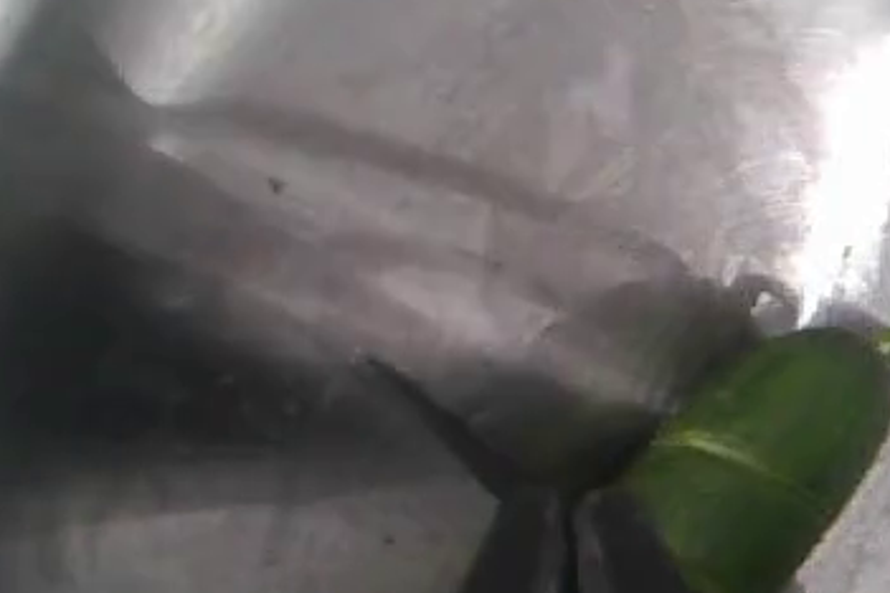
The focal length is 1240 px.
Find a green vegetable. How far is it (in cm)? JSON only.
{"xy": [767, 449], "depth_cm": 16.4}
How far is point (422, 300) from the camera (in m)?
0.149
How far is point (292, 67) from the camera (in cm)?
13.4
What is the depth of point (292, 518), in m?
0.144
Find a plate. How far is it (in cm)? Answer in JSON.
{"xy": [510, 3], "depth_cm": 14.9}
